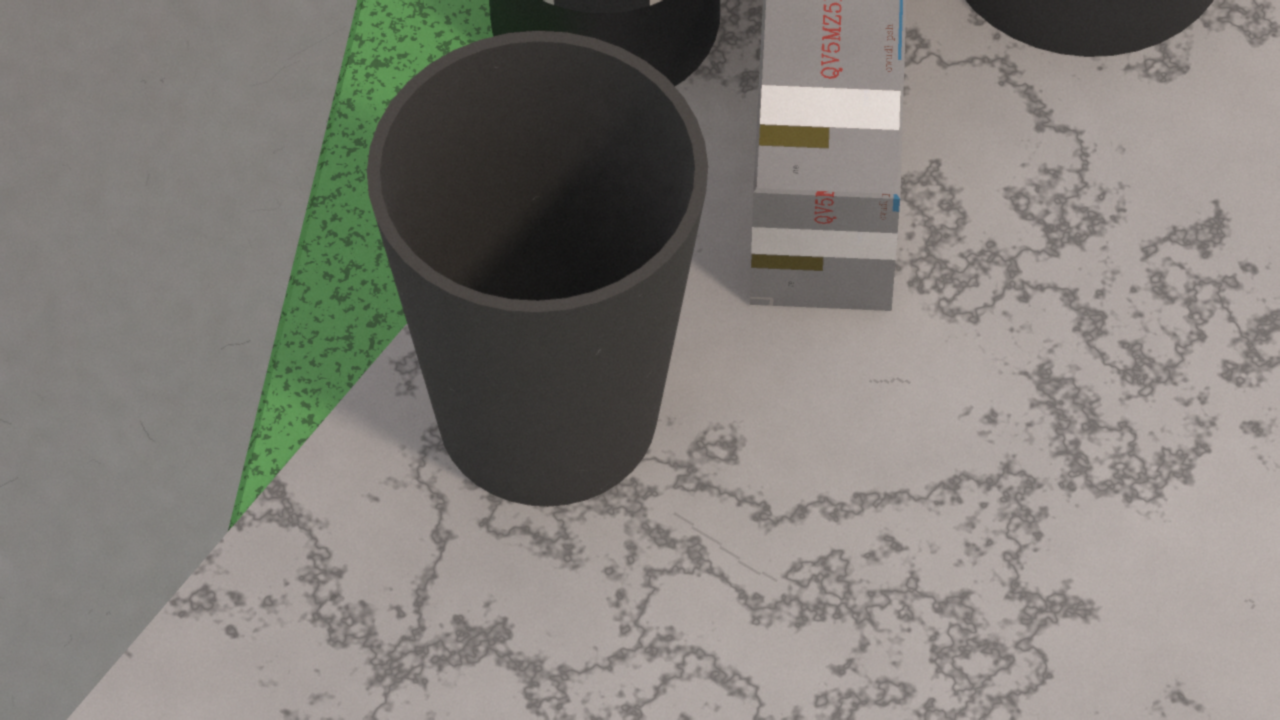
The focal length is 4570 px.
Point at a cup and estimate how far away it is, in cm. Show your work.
Pixel: (540, 219)
Edge pixels: (403, 308), (699, 220)
Size in the image = sqrt((699 - 403)^2 + (308 - 220)^2) = 309 px
Actual size: about 7.2 cm
Depth = focal length * actual size / size in the image = 4570 * 7.2 / 309 = 106.5 cm
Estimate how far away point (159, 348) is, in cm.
189.6
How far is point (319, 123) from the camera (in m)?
1.956
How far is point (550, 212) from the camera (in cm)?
110.0
